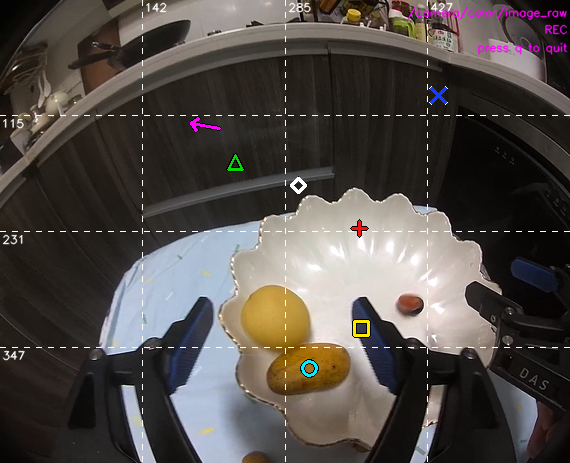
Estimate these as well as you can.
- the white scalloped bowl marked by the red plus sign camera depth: 275 millimeters.
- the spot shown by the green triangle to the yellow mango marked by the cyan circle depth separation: 366 millimeters.
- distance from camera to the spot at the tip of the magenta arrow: 424 millimeters.
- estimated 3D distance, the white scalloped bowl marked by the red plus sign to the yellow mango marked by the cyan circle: 188 millimeters.
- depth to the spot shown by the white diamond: 589 millimeters.
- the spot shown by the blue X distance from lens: 406 millimeters.
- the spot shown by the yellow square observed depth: 98 millimeters.
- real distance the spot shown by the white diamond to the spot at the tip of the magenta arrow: 326 millimeters.
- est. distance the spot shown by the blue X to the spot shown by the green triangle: 624 millimeters.
